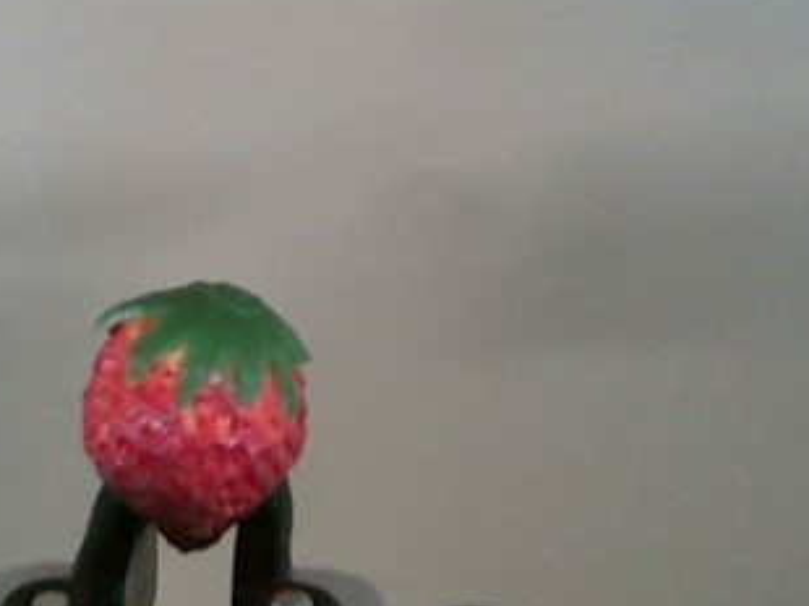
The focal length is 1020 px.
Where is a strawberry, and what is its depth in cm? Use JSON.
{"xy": [194, 400], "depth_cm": 13.2}
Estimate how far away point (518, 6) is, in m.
0.24
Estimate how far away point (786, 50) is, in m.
0.24
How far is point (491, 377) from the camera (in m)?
0.25
